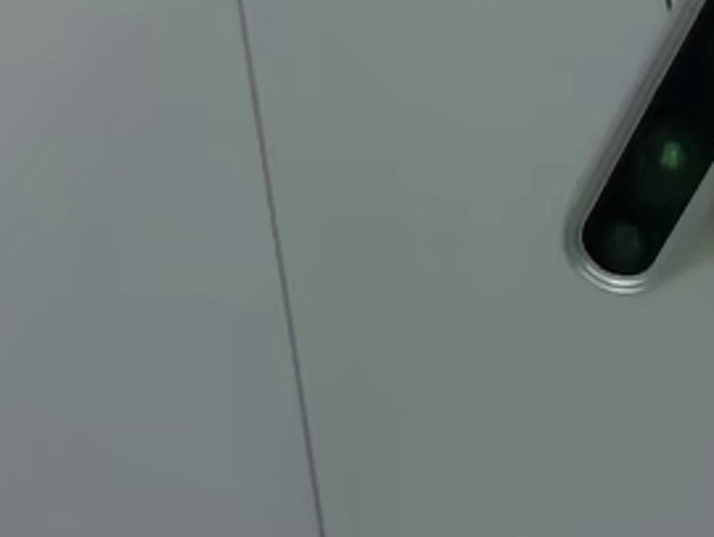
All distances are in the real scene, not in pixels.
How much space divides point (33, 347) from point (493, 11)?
35.0 centimetres

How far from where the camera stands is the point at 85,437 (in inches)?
21.79

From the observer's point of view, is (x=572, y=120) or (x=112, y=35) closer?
(x=112, y=35)

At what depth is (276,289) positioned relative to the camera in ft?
2.12

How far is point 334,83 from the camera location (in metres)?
0.70

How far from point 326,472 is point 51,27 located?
207mm

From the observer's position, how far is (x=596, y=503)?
785 millimetres

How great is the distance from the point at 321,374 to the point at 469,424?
0.10m

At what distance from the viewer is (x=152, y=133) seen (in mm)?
610

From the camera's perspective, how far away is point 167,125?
617 mm

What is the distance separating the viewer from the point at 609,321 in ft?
2.71

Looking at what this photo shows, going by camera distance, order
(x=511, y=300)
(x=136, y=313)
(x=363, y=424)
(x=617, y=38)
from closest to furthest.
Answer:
(x=136, y=313)
(x=363, y=424)
(x=511, y=300)
(x=617, y=38)

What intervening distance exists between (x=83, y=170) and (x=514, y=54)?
30.0 cm

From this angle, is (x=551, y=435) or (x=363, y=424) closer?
(x=363, y=424)

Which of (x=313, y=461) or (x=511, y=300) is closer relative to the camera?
(x=313, y=461)

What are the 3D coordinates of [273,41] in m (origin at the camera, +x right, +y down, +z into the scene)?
(-0.035, -0.096, 0.675)

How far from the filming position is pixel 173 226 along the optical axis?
607 millimetres

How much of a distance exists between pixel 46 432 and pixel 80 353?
3.3 cm

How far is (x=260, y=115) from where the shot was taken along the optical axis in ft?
2.17

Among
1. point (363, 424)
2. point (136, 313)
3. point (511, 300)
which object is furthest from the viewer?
point (511, 300)

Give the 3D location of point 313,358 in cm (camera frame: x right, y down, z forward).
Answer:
(-1.8, 3.7, 65.3)

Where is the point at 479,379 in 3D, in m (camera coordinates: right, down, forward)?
(0.055, 0.050, 0.737)

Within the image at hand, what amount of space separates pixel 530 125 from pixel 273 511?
277mm
